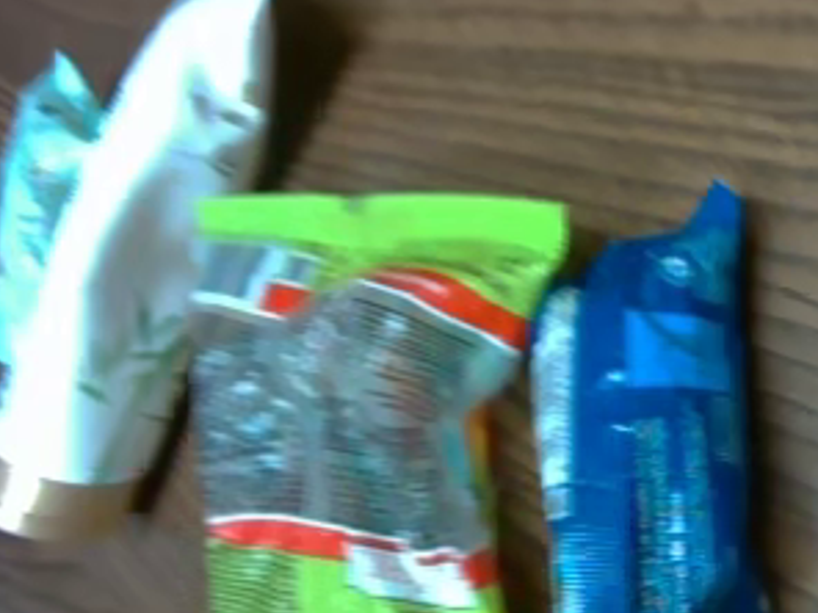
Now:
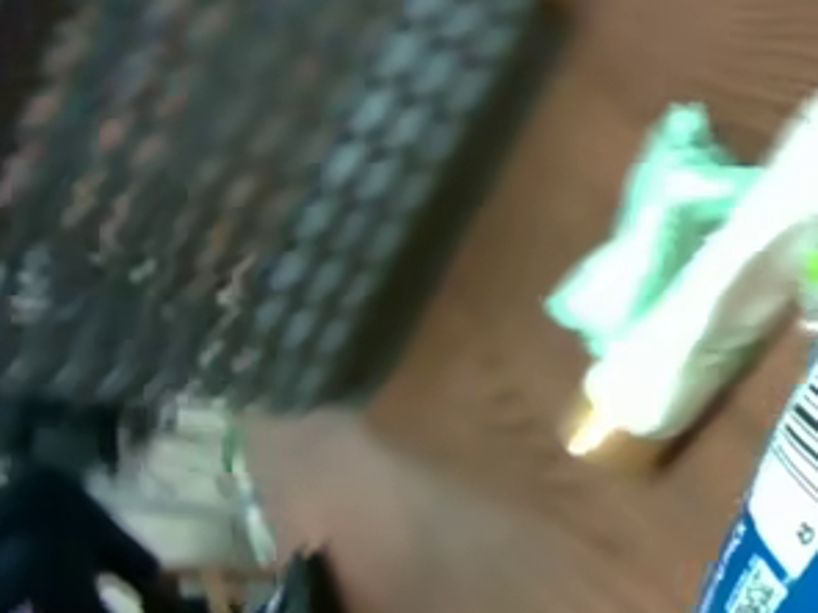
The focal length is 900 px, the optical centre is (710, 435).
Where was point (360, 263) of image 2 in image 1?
out of view
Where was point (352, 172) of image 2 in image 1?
out of view
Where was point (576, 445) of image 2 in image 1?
[3, 516]
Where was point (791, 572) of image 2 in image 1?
moved
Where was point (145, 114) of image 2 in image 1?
out of view
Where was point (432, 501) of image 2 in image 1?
out of view
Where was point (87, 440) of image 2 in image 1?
out of view
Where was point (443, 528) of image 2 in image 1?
out of view
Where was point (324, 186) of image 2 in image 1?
out of view
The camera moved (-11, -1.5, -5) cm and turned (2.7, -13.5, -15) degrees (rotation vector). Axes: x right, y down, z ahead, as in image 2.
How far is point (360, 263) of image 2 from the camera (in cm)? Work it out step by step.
Same point in image 1: out of view, so can't triangulate
Depth by eye ≈ 57.5 cm
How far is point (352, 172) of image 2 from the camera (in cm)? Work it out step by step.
Same point in image 1: out of view, so can't triangulate
Depth by eye ≈ 53.5 cm
